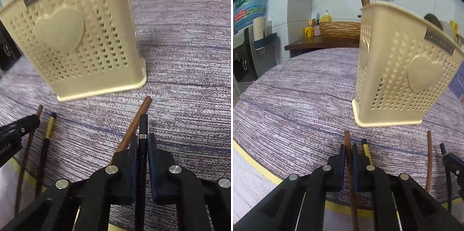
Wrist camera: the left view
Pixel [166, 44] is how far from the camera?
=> 227mm
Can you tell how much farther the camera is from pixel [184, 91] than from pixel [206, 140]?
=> 38mm
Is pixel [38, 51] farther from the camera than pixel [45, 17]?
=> yes
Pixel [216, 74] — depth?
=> 162mm
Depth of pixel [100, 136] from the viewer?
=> 170mm
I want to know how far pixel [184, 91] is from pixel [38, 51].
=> 172mm
